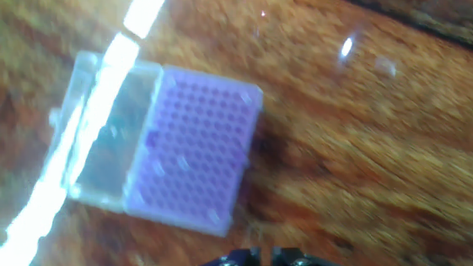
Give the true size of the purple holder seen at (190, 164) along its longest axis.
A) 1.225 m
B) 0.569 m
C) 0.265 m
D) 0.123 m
D)
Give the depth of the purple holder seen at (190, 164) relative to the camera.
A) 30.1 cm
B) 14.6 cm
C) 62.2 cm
A)
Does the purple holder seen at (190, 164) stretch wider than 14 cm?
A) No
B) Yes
A)
